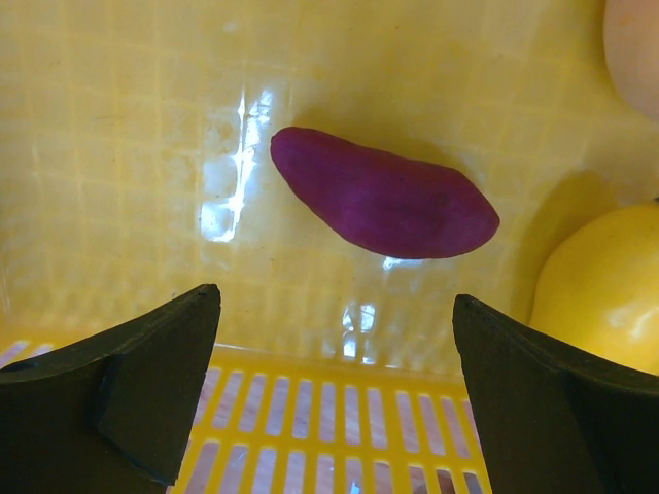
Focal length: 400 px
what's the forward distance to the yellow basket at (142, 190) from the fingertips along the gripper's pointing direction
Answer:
83 millimetres
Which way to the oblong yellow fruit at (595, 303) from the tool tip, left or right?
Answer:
Right
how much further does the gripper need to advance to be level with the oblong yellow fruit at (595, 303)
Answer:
22 millimetres
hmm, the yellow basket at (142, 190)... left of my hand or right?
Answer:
Left
